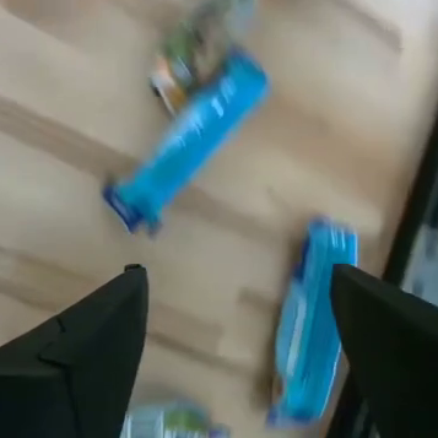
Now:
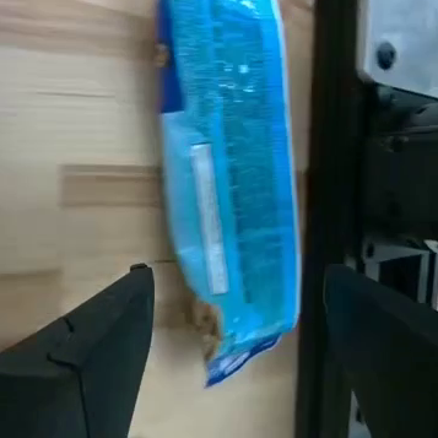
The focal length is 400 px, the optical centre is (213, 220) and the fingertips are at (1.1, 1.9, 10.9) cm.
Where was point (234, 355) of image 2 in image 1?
[288, 413]
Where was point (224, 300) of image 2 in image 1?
[293, 380]
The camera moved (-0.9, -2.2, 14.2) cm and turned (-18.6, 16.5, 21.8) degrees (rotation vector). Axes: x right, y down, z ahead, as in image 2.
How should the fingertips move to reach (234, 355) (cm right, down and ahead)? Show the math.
Match in image 1: (288, 413)
Lens distortion: small
Without the rotation = (288, 413) rotated by (18.6, -16.5, -21.8) degrees = (208, 254)
Disparity in y = 254 - 355 = -101 px
Pixels from centre = 254 - 220 = 34 px
Depth = (focal length * move down - pixels from centre * move ahead) / disparity = (400 * (-2.2) - 34 * 14.2) / (-101) = (-880 - 482.8) / (-101) = -1362.8 / (-101) = 13.5 cm
Right of the camera = (x - centre x) * depth / focal length = (234 - 213) * 13.5 / 400 = 0.7 cm
Down from the camera = (y - centre y) * depth / focal length = (355 - 220) * 13.5 / 400 = 4.6 cm
From the fingertips = (right, down, depth) - fingertips = (0.7, 4.6, 13.5) - (1.1, 1.9, 10.9) = (-0.4, 2.7, 2.6) cm
Between the fingers? no
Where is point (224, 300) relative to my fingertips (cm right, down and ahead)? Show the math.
Match in image 1: (293, 380)
Lens distortion: small
Without the rotation = (293, 380) rotated by (18.6, -16.5, -21.8) degrees = (202, 226)
Disparity in y = 226 - 300 = -74 px
Pixels from centre = 226 - 220 = 6 px
Depth = (focal length * move down - pixels from centre * move ahead) / disparity = (400 * (-2.2) - 6 * 14.2) / (-74) = (-880 - 85.2) / (-74) = -965.2 / (-74) = 13.0 cm
Right of the camera = (x - centre x) * depth / focal length = (224 - 213) * 13.0 / 400 = 0.4 cm
Down from the camera = (y - centre y) * depth / focal length = (300 - 220) * 13.0 / 400 = 2.6 cm
From the fingertips = (right, down, depth) - fingertips = (0.4, 2.6, 13.0) - (1.1, 1.9, 10.9) = (-0.7, 0.7, 2.1) cm
Between the fingers? no
